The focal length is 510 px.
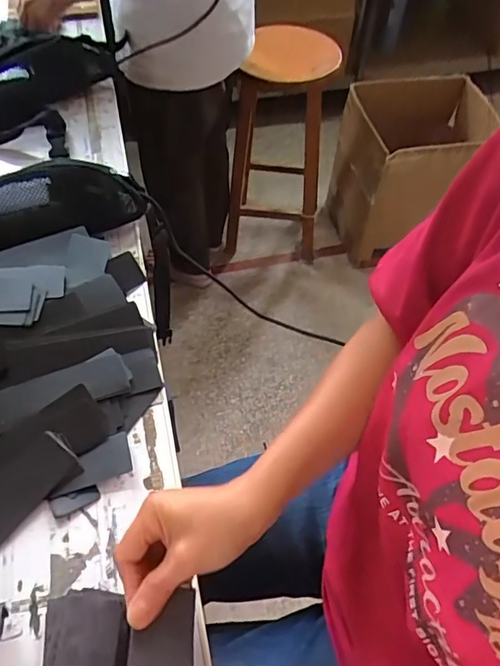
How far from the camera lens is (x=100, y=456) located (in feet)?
1.704

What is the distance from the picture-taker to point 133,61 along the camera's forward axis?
956 millimetres

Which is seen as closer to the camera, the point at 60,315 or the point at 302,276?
the point at 60,315

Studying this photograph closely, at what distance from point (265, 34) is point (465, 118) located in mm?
827

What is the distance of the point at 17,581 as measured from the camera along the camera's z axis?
1.510 feet

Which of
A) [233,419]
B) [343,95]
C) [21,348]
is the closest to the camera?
[21,348]

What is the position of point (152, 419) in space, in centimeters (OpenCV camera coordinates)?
(-10.5, 9.3, 55.3)

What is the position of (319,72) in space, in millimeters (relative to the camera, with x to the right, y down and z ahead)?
(172, -649, 1277)

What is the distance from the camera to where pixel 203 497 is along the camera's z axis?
0.397m

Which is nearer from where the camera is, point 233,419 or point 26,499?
point 26,499

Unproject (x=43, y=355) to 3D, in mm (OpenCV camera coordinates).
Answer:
(-226, 25, 562)

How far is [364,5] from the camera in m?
2.212

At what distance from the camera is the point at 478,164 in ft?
1.069

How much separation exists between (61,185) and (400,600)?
23.11 inches

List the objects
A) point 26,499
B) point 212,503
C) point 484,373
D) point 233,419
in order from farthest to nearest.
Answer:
point 233,419 → point 26,499 → point 212,503 → point 484,373

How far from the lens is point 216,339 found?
5.083 ft

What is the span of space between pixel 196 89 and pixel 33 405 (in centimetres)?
82.8

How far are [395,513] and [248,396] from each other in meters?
1.078

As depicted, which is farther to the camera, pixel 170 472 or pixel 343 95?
pixel 343 95

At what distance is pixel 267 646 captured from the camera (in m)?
0.526

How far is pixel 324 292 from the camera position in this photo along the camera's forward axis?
5.237 ft

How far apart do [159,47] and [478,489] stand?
37.52 inches

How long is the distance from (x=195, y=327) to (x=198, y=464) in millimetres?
442
